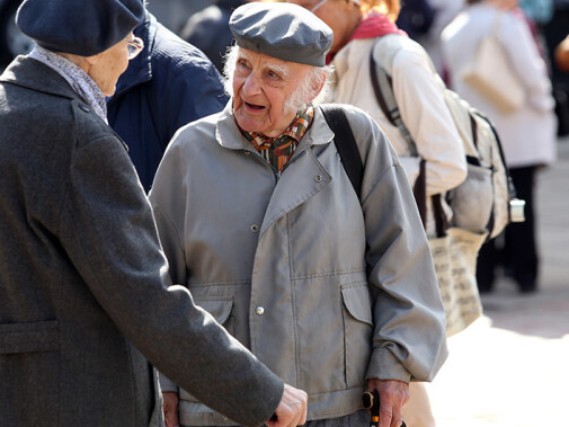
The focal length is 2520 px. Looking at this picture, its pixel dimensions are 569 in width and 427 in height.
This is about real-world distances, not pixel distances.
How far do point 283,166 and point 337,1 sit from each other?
2233 millimetres

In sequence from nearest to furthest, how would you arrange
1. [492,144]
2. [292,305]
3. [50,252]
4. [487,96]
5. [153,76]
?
[50,252], [292,305], [153,76], [492,144], [487,96]

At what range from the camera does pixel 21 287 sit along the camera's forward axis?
4.95 metres

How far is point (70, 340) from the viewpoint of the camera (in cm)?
501

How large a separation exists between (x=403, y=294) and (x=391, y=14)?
2753 millimetres

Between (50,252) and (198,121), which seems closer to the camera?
(50,252)

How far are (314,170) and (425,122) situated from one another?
2306 mm

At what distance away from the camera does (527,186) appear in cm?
1604

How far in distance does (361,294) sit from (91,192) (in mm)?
1514

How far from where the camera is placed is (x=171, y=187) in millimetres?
6448

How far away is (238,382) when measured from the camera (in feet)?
17.1

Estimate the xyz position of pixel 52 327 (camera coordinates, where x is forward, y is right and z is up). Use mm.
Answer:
(4972, -457, -224)

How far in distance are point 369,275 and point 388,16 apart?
102 inches

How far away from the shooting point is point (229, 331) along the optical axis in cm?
618

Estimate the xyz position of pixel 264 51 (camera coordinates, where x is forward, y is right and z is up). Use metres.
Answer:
(6.24, -0.05, 0.40)

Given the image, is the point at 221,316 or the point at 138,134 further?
the point at 138,134

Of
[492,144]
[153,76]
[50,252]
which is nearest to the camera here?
[50,252]

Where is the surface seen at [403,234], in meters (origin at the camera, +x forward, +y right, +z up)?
(6.32, 0.30, -0.05)

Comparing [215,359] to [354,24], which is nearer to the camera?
[215,359]

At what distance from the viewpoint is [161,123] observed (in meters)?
7.49

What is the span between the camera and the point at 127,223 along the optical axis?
196 inches

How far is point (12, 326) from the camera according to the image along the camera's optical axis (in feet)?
16.4

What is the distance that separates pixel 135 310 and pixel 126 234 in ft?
0.50
